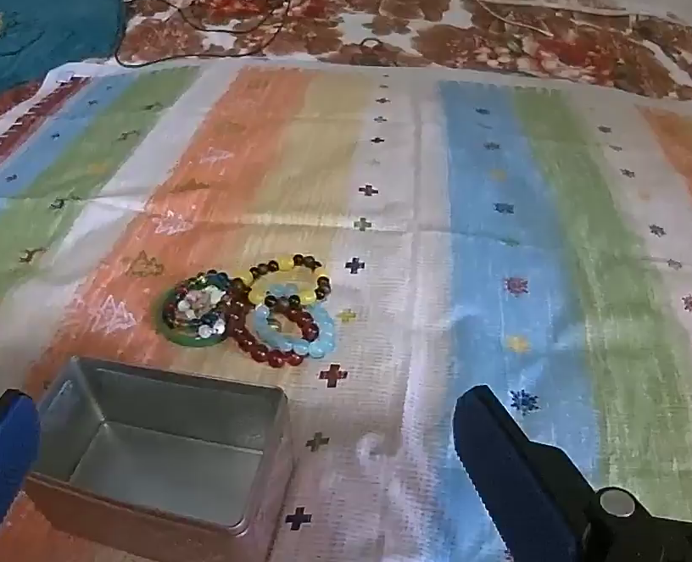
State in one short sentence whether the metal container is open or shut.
The metal container is open.
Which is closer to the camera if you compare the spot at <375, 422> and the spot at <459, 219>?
the spot at <375, 422>
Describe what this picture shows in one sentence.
A rectangular metal tin and a small pile of beaded bracelets rest on a colourful striped cloth, with dark gripper fingers visible at the edges.
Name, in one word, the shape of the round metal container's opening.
Rectangular
